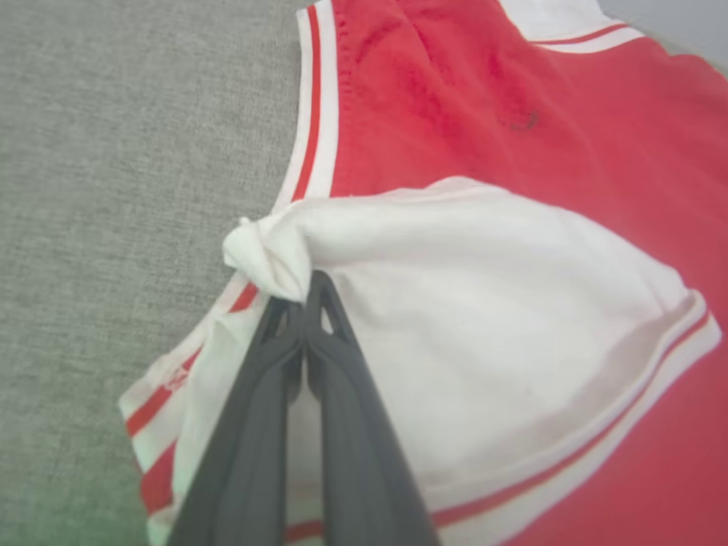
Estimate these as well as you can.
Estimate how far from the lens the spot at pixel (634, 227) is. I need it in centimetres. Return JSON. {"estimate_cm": 16.7}
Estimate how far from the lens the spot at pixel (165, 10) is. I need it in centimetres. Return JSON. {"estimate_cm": 14.5}
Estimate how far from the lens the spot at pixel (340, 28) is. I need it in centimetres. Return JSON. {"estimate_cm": 15.6}
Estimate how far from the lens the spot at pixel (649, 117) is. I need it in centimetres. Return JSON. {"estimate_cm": 20.0}
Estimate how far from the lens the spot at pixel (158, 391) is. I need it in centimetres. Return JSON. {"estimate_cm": 9.2}
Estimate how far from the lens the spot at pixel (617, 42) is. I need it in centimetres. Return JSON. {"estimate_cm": 21.2}
